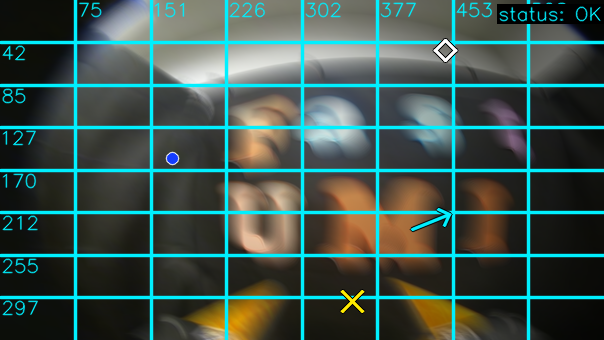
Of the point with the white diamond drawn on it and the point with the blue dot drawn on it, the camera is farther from the point with the white diamond drawn on it.
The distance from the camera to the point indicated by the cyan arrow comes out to 577 millimetres.
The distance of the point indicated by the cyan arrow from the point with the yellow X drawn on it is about 490 millimetres.
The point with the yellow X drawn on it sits 607 millimetres from the camera.
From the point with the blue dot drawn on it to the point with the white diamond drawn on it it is 1888 millimetres.
